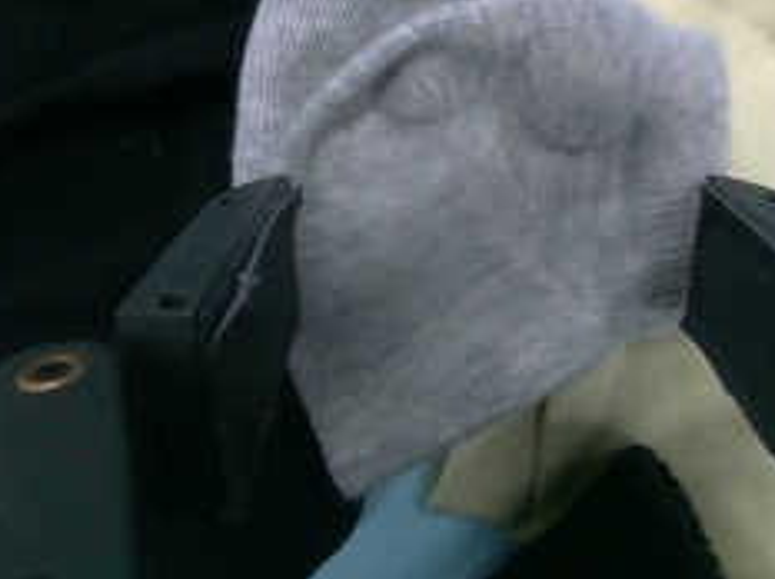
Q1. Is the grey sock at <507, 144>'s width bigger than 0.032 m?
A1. yes

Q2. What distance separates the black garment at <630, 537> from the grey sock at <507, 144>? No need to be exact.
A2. It comes to 0.07 m.

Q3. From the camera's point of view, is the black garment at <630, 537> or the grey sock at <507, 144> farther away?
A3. The black garment sits farther back.

